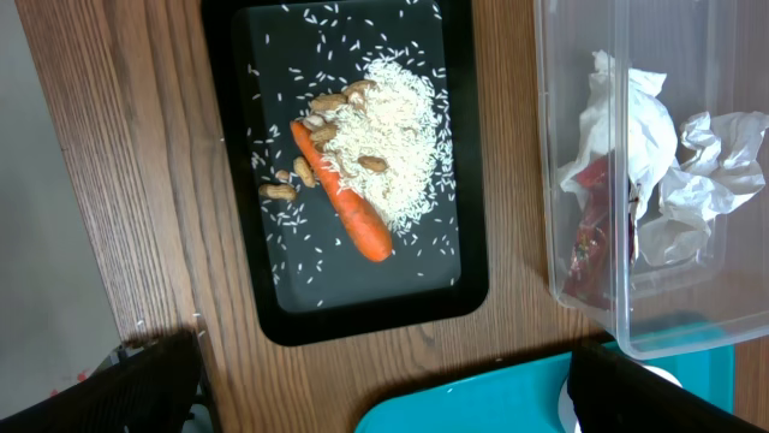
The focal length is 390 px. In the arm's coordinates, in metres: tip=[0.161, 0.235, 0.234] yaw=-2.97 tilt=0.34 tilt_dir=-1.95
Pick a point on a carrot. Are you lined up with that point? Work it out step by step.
Carrot: pixel (367, 230)
Where the gripper would land: (333, 211)
Error right in the picture ≈ 0.024 m
Error up in the picture ≈ -0.012 m
Picture right, in the arm's axes = (cos(yaw), sin(yaw)) = (cos(-2.97), sin(-2.97)) = (-0.985, -0.171)
Picture up, in the arm's axes = (-sin(yaw), cos(yaw)) = (0.171, -0.985)
Move = error right × picture right + error up × picture up = 0.024 × (-0.985, -0.171) + (-0.012) × (0.171, -0.985) = (-0.026, 0.008) m
New position = tip + move = (0.161, 0.235) + (-0.026, 0.008) = (0.135, 0.243) m
Distance to move = √((-0.026)² + 0.008²) = 0.027 m
Lined up (within 0.02 m)? 0.027 ≥ 0.02, so no
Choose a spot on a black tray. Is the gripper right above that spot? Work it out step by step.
Black tray: pixel (364, 296)
Where the gripper would land: (333, 211)
Error right in the picture ≈ 0.025 m
Error up in the picture ≈ -0.076 m
Picture right, in the arm's axes = (cos(yaw), sin(yaw)) = (cos(-2.97), sin(-2.97)) = (-0.985, -0.171)
Picture up, in the arm's axes = (-sin(yaw), cos(yaw)) = (0.171, -0.985)
Move = error right × picture right + error up × picture up = 0.025 × (-0.985, -0.171) + (-0.076) × (0.171, -0.985) = (-0.038, 0.071) m
New position = tip + move = (0.161, 0.235) + (-0.038, 0.071) = (0.123, 0.306) m
Distance to move = √((-0.038)² + 0.071²) = 0.081 m
Lined up (within 0.02 m)? 0.081 ≥ 0.02, so no
